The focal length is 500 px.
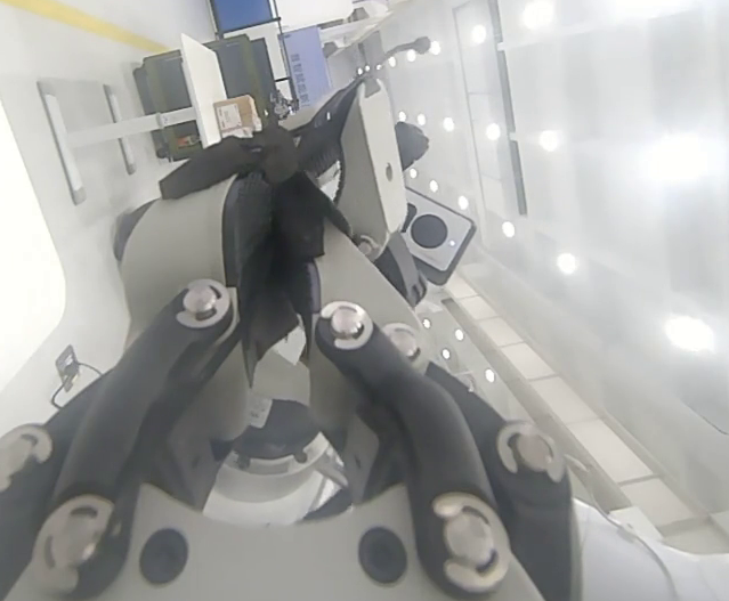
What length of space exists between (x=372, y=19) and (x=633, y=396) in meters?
5.668

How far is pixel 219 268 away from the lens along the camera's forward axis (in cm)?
10.8

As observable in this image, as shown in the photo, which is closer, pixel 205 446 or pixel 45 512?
pixel 45 512

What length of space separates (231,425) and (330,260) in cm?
3.9

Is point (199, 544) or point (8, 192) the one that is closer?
point (199, 544)

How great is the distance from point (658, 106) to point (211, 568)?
5.875 meters

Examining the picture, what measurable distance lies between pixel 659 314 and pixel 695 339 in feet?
1.180

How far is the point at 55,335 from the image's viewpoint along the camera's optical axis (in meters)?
1.646

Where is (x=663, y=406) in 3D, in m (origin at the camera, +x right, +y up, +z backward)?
(2.976, -0.955, -6.143)

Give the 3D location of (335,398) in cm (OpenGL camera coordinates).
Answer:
(-0.6, -1.6, -9.5)

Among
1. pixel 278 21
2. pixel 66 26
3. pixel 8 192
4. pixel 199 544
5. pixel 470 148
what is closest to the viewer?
pixel 199 544

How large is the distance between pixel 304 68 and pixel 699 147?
14.094ft

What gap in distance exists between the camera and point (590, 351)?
6720mm

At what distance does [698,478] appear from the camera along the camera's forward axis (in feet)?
20.015

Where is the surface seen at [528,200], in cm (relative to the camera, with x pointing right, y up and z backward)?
(202.5, 135.5, -673.6)

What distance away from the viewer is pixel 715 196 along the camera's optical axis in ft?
15.911

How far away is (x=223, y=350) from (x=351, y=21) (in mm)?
7726

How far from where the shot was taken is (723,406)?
556.2 centimetres

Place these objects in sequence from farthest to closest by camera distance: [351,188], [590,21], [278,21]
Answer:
[278,21] > [590,21] > [351,188]

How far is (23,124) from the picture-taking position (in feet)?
5.145

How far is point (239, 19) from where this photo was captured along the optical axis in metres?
5.766

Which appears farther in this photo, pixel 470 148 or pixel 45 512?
pixel 470 148

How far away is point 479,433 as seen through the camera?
0.284 feet
